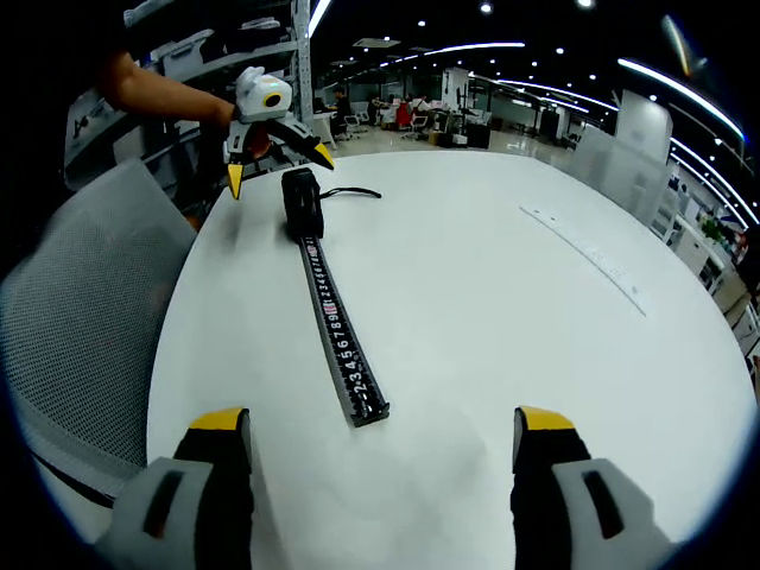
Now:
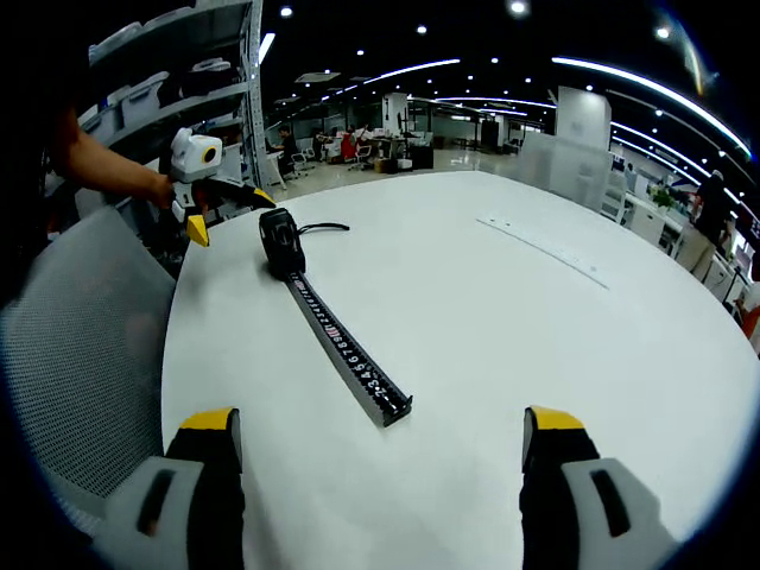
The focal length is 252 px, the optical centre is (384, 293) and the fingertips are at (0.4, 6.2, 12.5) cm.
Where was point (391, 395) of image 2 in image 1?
[371, 395]
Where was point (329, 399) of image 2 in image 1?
[314, 387]
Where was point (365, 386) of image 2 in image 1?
[345, 378]
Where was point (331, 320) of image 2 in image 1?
[333, 294]
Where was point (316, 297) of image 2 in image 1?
[325, 266]
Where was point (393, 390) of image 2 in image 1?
[374, 389]
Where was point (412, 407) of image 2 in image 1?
[389, 413]
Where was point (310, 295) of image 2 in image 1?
[320, 263]
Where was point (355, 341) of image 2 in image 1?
[350, 323]
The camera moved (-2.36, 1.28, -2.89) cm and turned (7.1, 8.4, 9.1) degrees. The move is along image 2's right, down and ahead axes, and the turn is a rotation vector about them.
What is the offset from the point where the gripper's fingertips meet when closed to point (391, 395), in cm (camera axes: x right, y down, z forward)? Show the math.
Same point in image 1: (371, 395)
Lens distortion: small
With the camera's turn undone = (371, 395) rotated by (-7.1, -8.4, -9.1) degrees = (352, 439)
Disparity in y = 439 - 395 = 44 px
Pixels from centre = 439 - 293 = 146 px
Depth = (focal length × move down - pixels from centre × move ahead) / disparity = (252 × 1.28 - 146 × (-2.89)) / 44 = (322.56 - (-421.94)) / 44 = 744.5 / 44 = 16.9 cm
Right of the camera ≈ 0.5 cm
Down from the camera ≈ 7.2 cm
Offset = (right, down, depth) - fingertips = (0.5, 7.2, 16.9) - (0.4, 6.2, 12.5) = (0.1, 1.0, 4.4) cm
Would the fingertips close on that exact spot? no
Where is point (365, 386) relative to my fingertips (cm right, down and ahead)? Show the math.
Same point in image 1: (345, 378)
Lens distortion: small
With the camera's turn undone = (345, 378) rotated by (-7.1, -8.4, -9.1) degrees = (321, 427)
Disparity in x = 321 - 365 = -44 px
Pixels from centre = 321 - 384 = -63 px
Depth = (focal length × move right - pixels from centre × move ahead) / disparity = (252 × (-2.36) - (-63) × (-2.89)) / (-44) = (-594.72 - 182.07) / (-44) = -776.79 / (-44) = 17.7 cm
Right of the camera ≈ -1.4 cm
Down from the camera ≈ 6.9 cm
Offset = (right, down, depth) - fingertips = (-1.4, 6.9, 17.7) - (0.4, 6.2, 12.5) = (-1.8, 0.7, 5.2) cm
Would the fingertips close on that exact spot? no
